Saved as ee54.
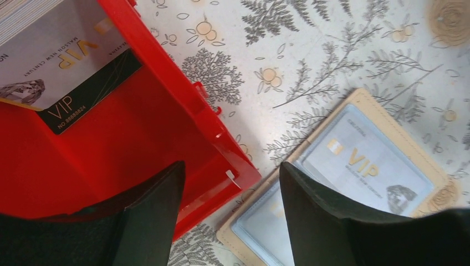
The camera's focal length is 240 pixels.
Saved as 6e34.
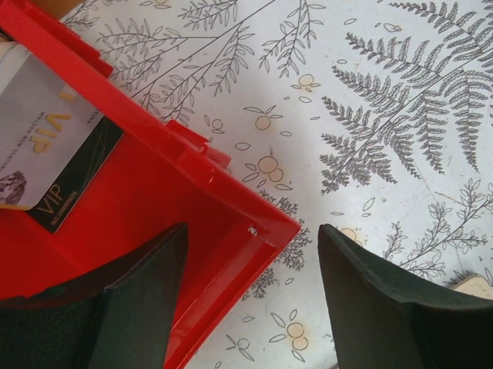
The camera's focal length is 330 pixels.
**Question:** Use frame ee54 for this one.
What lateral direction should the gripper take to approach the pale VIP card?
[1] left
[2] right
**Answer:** 2

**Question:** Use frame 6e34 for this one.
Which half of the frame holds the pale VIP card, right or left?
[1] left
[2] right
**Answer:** 1

